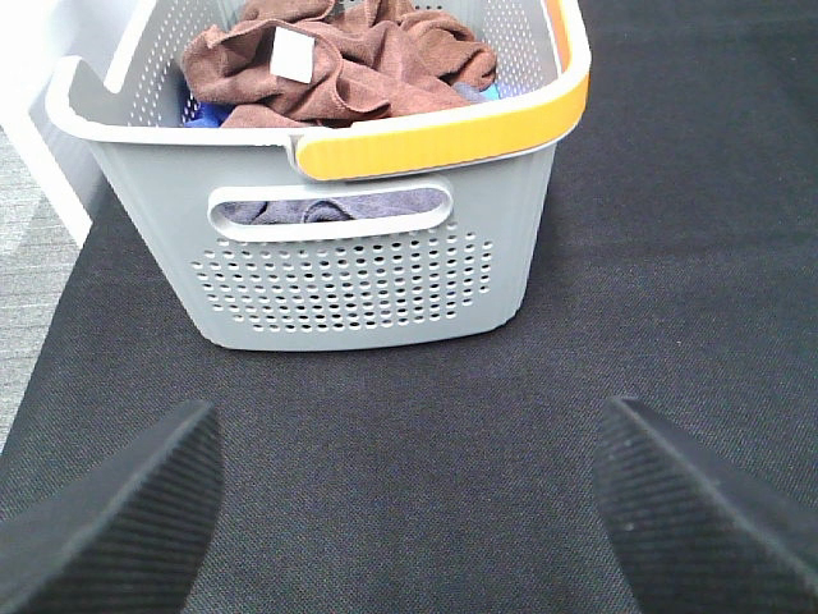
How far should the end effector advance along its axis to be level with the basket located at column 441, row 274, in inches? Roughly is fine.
9 inches more.
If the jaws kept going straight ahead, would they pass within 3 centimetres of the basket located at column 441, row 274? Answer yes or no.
No.
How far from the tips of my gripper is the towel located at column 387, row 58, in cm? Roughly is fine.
That's about 44 centimetres.
